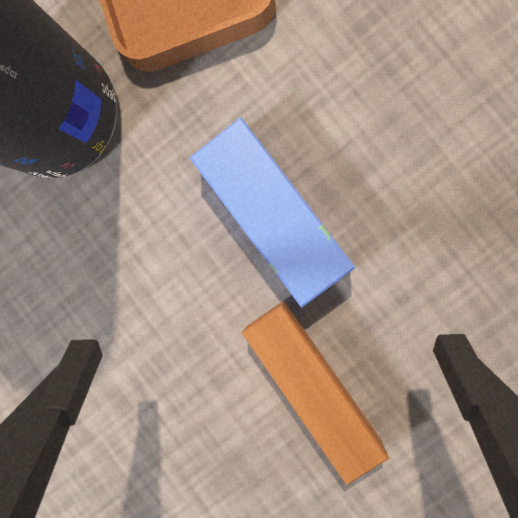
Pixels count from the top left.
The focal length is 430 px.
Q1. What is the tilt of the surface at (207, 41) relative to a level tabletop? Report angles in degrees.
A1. 90°.

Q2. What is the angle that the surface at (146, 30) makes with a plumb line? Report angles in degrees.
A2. 90°.

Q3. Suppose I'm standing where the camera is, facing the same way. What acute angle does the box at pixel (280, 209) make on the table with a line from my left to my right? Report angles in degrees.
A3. 53°.

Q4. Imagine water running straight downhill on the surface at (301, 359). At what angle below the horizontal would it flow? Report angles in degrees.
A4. 0°.

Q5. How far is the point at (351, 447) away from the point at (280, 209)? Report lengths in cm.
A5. 9 centimeters.

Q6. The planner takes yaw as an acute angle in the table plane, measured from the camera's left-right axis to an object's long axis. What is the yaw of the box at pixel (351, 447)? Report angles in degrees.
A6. 55°.

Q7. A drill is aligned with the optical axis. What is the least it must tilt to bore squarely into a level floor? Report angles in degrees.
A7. 6°.

